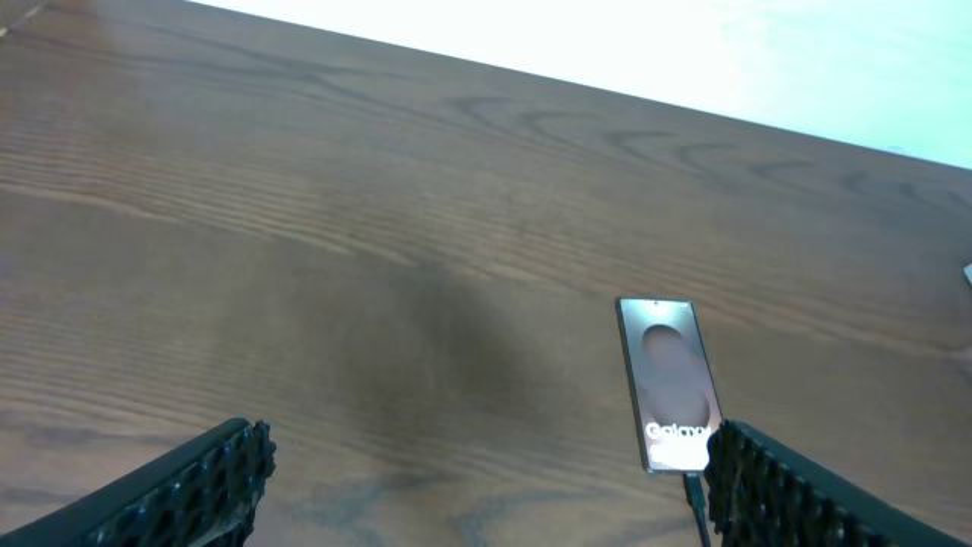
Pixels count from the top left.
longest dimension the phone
0.161 meters

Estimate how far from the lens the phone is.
0.447 meters

